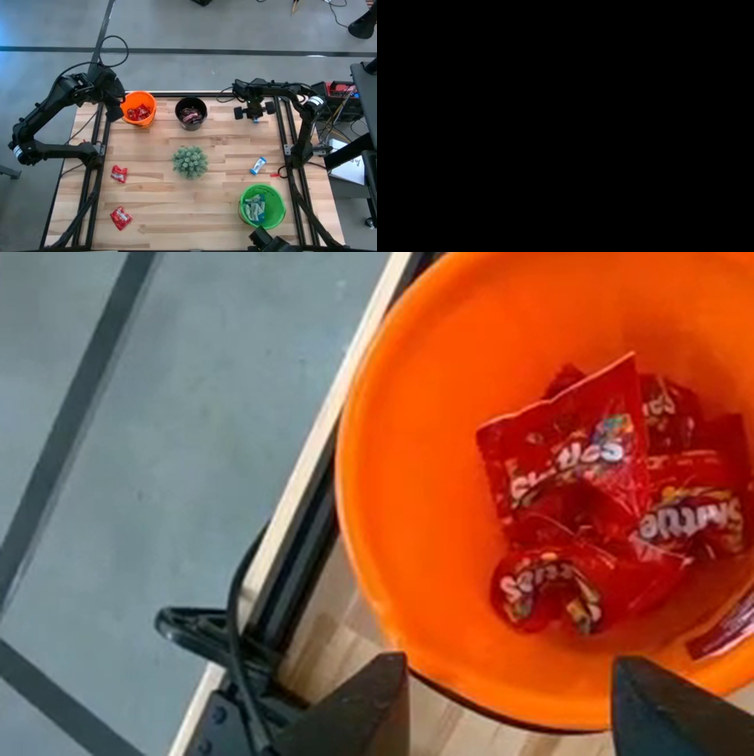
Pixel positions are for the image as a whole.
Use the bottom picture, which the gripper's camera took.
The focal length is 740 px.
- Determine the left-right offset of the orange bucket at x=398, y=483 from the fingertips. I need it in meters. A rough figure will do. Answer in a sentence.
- The horizontal offset in the image from the tool tip to the orange bucket at x=398, y=483 is 0.03 m left.
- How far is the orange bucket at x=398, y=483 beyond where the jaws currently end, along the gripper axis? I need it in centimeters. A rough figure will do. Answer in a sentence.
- Along the tool axis, the orange bucket at x=398, y=483 sits beyond the tool tip by 17 cm.
